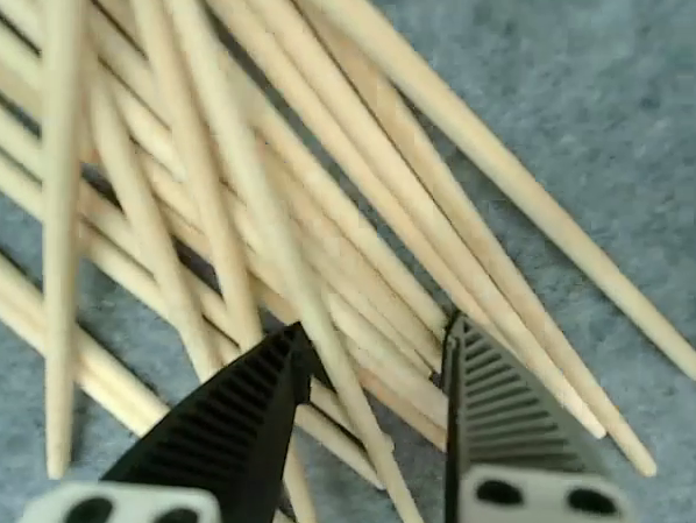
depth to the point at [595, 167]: 4 in
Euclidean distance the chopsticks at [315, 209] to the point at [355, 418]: 2 in
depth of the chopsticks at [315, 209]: 4 in
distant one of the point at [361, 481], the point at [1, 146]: the point at [361, 481]
